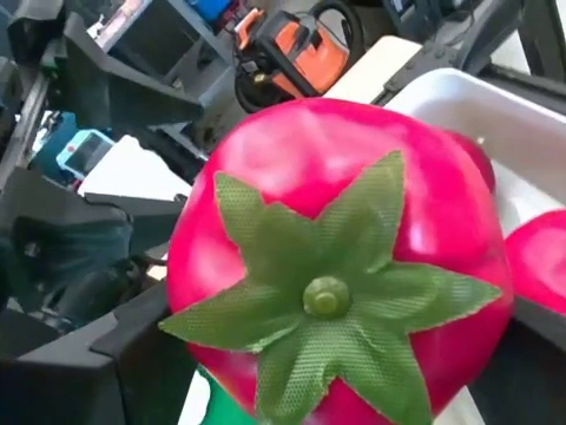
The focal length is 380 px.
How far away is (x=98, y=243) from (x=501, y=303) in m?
0.145

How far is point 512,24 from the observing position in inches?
11.57

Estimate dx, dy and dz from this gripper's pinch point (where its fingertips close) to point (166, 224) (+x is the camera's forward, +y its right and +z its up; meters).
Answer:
(0.058, -0.063, 0.014)

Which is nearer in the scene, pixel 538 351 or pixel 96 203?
pixel 538 351

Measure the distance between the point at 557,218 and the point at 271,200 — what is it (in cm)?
15.7

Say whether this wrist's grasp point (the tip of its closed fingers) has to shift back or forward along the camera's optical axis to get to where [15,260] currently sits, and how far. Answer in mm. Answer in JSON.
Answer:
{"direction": "forward", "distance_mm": 20}

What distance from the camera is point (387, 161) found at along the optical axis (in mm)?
63

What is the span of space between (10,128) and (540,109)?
0.242 metres

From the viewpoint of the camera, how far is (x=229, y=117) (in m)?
2.805

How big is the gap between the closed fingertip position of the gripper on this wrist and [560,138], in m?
0.149

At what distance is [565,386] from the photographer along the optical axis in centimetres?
6.2

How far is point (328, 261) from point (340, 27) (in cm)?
210.2

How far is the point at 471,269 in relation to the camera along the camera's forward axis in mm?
66

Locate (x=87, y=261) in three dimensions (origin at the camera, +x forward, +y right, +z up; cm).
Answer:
(16.1, -8.1, -2.0)

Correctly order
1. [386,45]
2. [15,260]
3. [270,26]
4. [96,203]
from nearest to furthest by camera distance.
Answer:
[15,260] < [96,203] < [386,45] < [270,26]

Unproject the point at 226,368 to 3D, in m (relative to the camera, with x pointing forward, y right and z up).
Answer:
(0.070, -0.010, -0.029)

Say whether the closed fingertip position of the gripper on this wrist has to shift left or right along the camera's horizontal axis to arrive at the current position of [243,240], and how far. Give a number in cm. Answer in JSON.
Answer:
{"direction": "left", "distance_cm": 2.0}

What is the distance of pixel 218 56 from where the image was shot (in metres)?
2.563

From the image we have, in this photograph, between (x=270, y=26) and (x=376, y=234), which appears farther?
(x=270, y=26)

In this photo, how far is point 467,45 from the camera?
0.296 m

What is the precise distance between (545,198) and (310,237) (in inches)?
9.11

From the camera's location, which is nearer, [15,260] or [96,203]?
[15,260]

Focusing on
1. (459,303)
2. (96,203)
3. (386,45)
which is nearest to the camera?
(459,303)

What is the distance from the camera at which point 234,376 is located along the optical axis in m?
0.070

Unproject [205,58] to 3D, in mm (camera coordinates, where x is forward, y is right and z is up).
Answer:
(2791, -559, 1116)

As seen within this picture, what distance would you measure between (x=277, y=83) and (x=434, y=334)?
1.830 meters

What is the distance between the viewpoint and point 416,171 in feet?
0.219
